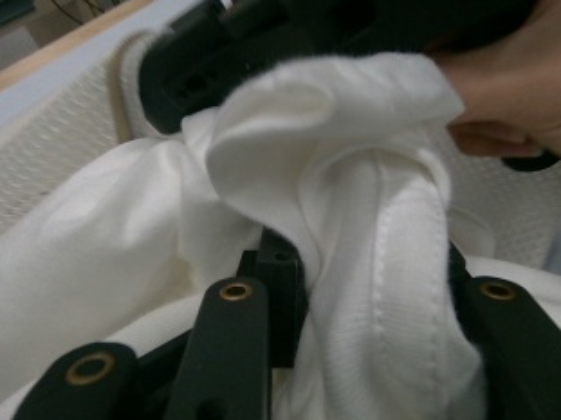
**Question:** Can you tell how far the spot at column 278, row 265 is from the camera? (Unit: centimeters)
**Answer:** 7.9 centimeters

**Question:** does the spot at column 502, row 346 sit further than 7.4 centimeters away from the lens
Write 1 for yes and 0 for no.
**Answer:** 0

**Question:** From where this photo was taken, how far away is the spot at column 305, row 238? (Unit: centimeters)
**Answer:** 8.3 centimeters

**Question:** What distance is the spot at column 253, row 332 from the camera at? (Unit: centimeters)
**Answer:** 6.2 centimeters

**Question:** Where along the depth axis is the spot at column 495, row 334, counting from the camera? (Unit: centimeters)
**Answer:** 5.9 centimeters

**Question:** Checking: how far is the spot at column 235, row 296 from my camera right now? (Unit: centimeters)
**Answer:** 7.5 centimeters

